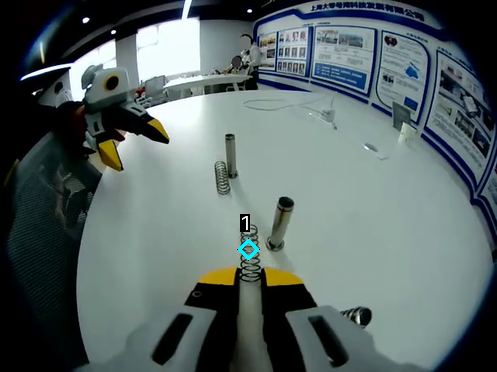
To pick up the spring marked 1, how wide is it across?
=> about 0.017 meters
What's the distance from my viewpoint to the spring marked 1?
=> about 0.142 meters
